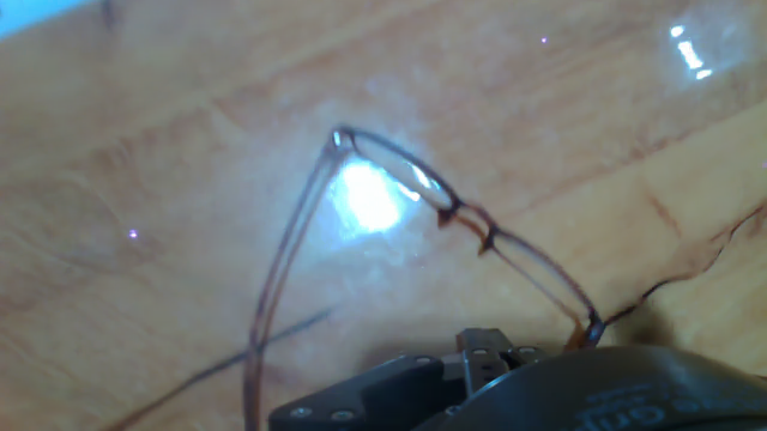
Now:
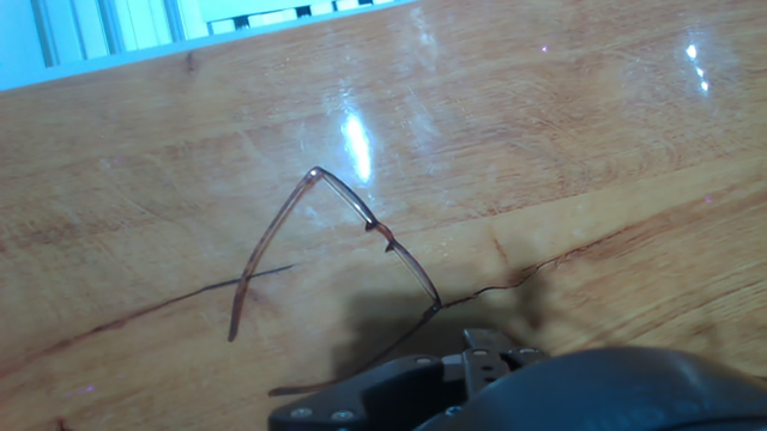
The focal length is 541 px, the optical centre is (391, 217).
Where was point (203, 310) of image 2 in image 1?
[195, 415]
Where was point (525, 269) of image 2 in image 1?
[713, 240]
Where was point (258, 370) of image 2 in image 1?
out of view
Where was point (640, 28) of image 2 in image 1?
out of view
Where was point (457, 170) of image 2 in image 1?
[565, 99]
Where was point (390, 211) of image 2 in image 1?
[470, 186]
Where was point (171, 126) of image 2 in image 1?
[92, 120]
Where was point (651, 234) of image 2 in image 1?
out of view
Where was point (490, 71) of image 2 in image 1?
out of view
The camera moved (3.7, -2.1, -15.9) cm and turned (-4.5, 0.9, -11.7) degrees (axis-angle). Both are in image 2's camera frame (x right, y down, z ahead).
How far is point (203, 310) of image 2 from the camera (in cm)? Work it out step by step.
Match in image 1: (195, 415)
Lens distortion: small
With the camera's turn undone = (195, 415) rotated by (4.5, -0.9, 11.7) degrees = (159, 326)
Disparity in x = 159 - 203 = -44 px
Pixels from centre = 159 - 391 = -232 px
Depth = (focal length * move right - pixels from centre * move ahead) / disparity = (541 * 3.7 - (-232) * (-15.9)) / (-44) = (2001.7 - 3688.8) / (-44) = -1687.1 / (-44) = 38.3 cm
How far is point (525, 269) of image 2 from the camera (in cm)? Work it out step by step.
Match in image 1: (713, 240)
Lens distortion: small
With the camera's turn undone = (713, 240) rotated by (4.5, -0.9, 11.7) degrees = (693, 261)
Disparity in x = 693 - 525 = 168 px
Pixels from centre = 693 - 391 = 302 px
Depth = (focal length * move right - pixels from centre * move ahead) / disparity = (541 * 3.7 - 302 * (-15.9)) / 168 = (2001.7 - (-4801.8)) / 168 = 6803.5 / 168 = 40.5 cm
